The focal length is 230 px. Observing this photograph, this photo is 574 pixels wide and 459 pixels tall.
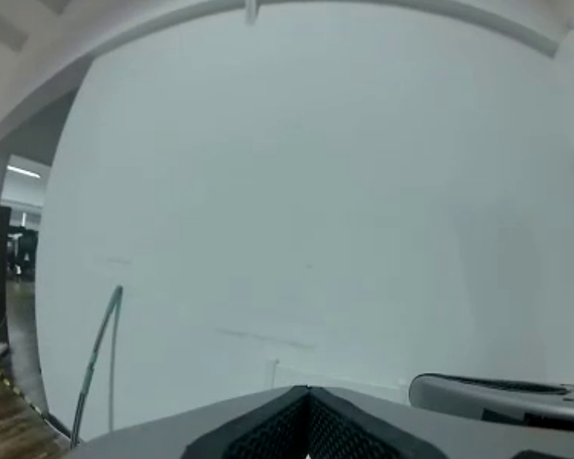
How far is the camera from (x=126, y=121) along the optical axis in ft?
2.556

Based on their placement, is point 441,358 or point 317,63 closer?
point 441,358

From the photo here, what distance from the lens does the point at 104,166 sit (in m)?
0.764

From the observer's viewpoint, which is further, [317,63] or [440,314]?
[317,63]

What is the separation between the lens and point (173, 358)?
56.8 centimetres

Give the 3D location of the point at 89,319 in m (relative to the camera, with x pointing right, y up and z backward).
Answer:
(-0.733, -0.292, -0.667)

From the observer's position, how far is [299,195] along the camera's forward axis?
572 millimetres

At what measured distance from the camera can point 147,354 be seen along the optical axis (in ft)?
1.937

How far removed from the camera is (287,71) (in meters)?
0.656

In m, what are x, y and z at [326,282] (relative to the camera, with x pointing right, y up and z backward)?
(0.092, -0.122, -0.519)

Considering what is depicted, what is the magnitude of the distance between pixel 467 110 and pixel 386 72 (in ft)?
0.820

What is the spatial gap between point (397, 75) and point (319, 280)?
61.8 centimetres

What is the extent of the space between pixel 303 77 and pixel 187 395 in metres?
0.986

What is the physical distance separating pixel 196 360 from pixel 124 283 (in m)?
0.345

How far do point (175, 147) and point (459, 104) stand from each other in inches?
32.83

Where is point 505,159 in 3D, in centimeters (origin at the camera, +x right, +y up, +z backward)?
(57.5, 21.7, -47.4)

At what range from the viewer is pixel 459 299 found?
440mm

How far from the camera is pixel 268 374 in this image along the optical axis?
495mm

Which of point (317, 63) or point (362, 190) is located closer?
point (362, 190)

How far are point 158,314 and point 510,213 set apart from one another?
100.5 centimetres

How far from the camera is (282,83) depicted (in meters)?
0.649
